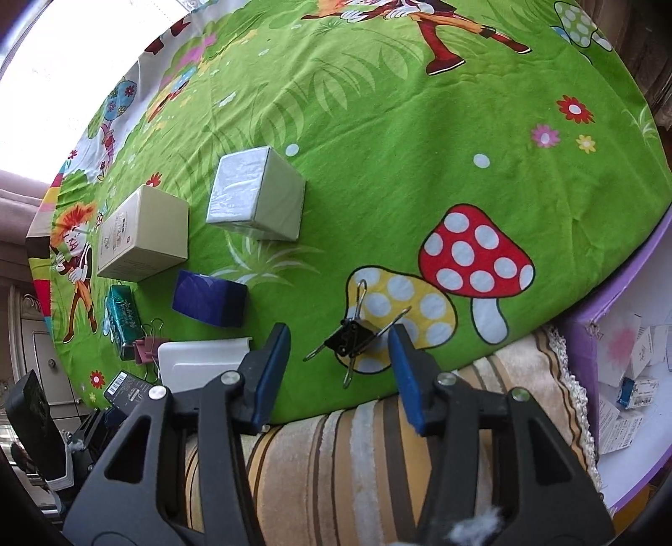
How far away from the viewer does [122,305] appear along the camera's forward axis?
181 millimetres

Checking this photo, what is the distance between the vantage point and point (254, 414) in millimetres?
67

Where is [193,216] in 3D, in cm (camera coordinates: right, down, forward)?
(-11.9, -3.6, 18.5)

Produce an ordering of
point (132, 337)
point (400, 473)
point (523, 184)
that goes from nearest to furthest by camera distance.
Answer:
1. point (400, 473)
2. point (523, 184)
3. point (132, 337)

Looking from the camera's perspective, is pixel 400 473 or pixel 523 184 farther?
pixel 523 184

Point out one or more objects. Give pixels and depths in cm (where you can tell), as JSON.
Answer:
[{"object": "black binder clip", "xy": [351, 340], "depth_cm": 12.5}, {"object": "purple-rimmed box", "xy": [588, 345]}]

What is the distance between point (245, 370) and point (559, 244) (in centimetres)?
16.2

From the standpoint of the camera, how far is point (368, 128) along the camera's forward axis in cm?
14.8

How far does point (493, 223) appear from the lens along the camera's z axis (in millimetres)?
118

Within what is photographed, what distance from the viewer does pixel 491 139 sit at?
0.403 feet

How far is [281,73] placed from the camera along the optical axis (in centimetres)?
18.7

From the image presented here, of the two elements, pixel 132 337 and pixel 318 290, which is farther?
pixel 132 337

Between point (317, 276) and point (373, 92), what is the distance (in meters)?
0.132

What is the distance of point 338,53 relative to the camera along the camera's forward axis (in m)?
0.171

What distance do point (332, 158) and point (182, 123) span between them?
215 mm

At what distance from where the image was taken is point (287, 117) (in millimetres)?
171

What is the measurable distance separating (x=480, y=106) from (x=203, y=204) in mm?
215

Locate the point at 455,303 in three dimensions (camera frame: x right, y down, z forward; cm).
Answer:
(5.8, 2.1, 11.9)
